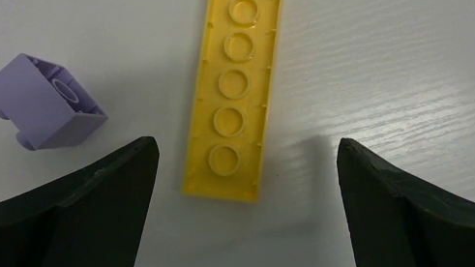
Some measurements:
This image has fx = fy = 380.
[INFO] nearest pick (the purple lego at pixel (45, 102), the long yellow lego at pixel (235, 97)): the purple lego
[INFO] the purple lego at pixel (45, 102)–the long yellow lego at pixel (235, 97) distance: 7.0 cm
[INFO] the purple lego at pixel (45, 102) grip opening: 4.0 cm
